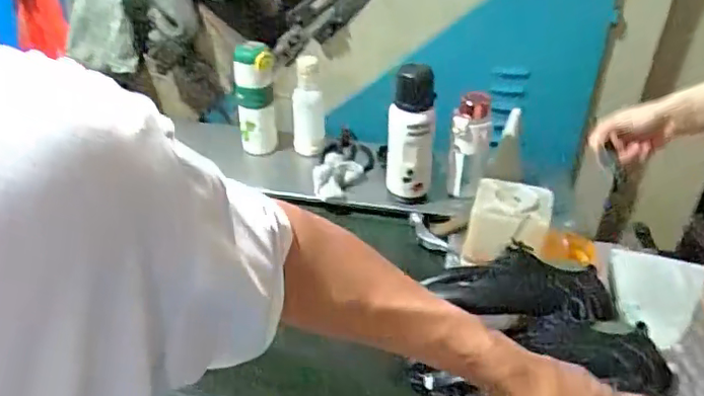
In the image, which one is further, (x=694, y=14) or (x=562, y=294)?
(x=694, y=14)

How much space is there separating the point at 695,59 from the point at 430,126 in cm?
60.9

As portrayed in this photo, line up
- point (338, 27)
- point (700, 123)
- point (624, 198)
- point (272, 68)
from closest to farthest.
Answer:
point (700, 123), point (272, 68), point (338, 27), point (624, 198)

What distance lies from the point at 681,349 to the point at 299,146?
2.701 feet

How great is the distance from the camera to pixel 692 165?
1.328 metres

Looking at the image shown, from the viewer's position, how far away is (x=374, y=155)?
1181 mm

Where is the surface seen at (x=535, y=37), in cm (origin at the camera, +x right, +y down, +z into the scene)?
(35.2, -30.9, 117.6)

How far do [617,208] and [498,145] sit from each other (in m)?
0.372

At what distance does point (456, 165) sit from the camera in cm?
108.1

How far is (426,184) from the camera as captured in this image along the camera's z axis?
3.526 ft

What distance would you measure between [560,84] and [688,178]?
365 millimetres

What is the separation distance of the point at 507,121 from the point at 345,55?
356mm

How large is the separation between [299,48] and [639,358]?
970 mm

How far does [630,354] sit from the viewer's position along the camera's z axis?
696 mm

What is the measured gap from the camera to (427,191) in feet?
3.545

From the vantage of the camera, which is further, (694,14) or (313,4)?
(313,4)

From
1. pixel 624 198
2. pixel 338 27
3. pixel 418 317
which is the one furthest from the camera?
pixel 624 198

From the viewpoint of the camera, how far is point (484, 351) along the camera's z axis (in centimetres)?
45.3

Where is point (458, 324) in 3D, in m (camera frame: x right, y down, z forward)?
(0.078, 0.093, 0.450)

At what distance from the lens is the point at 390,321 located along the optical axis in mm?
451

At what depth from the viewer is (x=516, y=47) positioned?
1.189m

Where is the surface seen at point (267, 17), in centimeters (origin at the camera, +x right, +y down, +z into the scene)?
(-22.7, -48.5, 161.0)

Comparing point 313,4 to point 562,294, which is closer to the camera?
point 562,294
